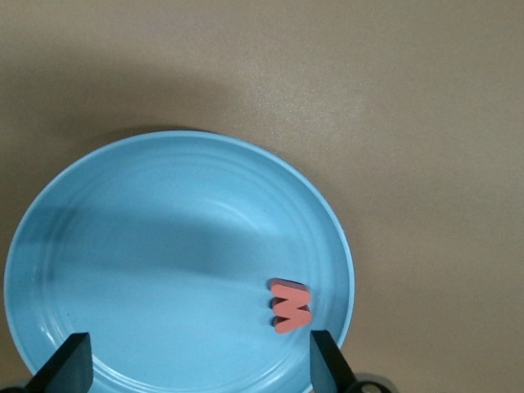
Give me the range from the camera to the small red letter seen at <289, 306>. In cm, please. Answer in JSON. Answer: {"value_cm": 23.0}
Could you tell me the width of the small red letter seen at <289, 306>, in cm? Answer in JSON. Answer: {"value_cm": 2.3}
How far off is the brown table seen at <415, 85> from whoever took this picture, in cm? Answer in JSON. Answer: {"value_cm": 21.4}
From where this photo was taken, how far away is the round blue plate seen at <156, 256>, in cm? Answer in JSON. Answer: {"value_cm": 22.5}
